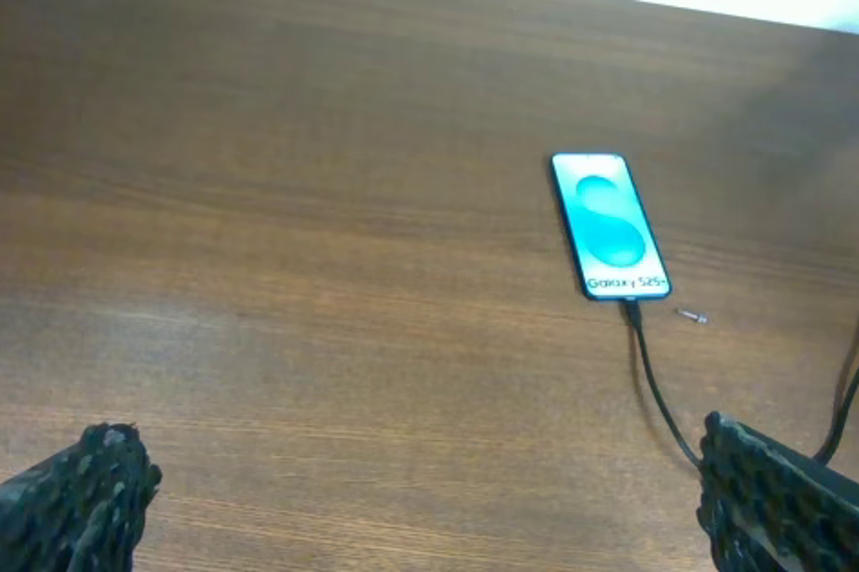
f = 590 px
* **approach-axis distance from the gripper tips to the phone:** 397 millimeters
* **lateral correction for the phone:** right
